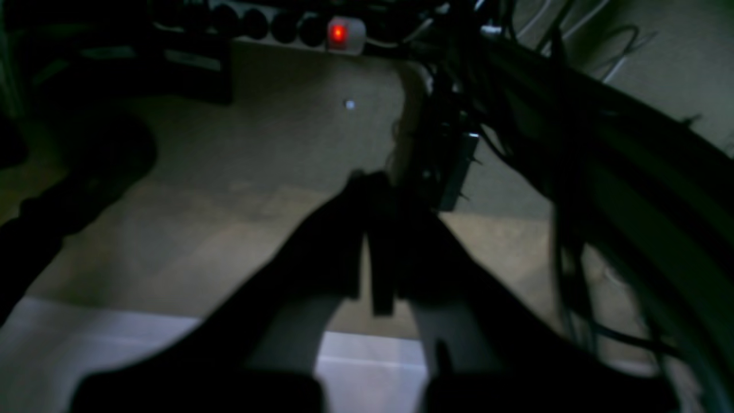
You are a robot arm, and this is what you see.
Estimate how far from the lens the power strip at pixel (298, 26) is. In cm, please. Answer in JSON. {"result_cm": 43.1}
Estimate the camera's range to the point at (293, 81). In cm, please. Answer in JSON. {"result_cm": 55.9}
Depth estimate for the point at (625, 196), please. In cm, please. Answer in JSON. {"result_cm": 15.8}
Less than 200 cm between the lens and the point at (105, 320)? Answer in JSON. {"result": true}
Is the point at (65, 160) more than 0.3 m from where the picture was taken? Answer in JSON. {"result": true}
